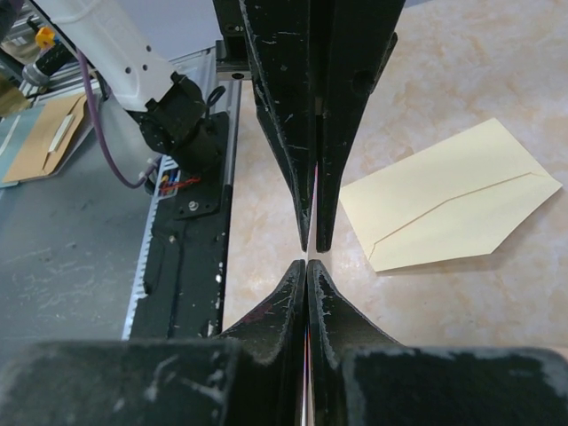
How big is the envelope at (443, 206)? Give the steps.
True size ≈ 21.8 cm
Endpoints: (361, 245), (538, 163)
Size in the image = sqrt((538 - 361)^2 + (245 - 163)^2) = 195 px
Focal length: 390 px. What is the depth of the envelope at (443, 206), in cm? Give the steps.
Distance = focal length * true size / size in the image = 390 * 21.8 / 195 = 43.6 cm
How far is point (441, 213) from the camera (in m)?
0.431
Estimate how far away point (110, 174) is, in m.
0.637
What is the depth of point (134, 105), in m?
0.440
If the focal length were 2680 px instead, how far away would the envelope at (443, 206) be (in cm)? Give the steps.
Distance = focal length * true size / size in the image = 2680 * 21.8 / 195 = 299.6 cm
